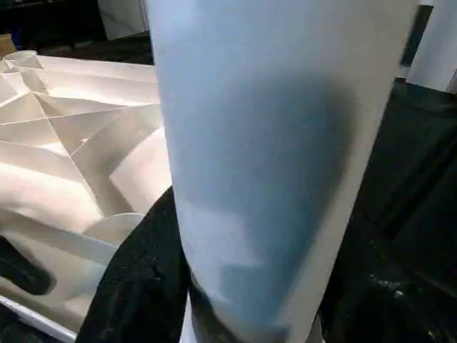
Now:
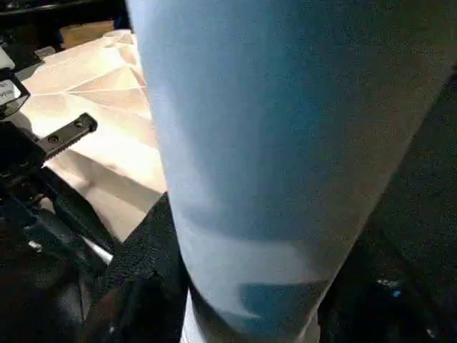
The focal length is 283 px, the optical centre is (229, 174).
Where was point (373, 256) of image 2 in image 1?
on the gripper
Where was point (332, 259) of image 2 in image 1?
on the gripper
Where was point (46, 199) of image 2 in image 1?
out of view
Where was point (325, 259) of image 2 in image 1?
on the gripper
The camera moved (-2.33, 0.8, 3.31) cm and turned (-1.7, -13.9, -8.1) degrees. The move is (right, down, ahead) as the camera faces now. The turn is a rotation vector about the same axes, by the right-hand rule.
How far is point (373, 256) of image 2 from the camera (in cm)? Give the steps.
Same point in image 1: it moves with the camera, so can't triangulate
Estimated depth ≈ 6.9 cm
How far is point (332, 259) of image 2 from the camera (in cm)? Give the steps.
Same point in image 1: it moves with the camera, so can't triangulate
Estimated depth ≈ 6.2 cm
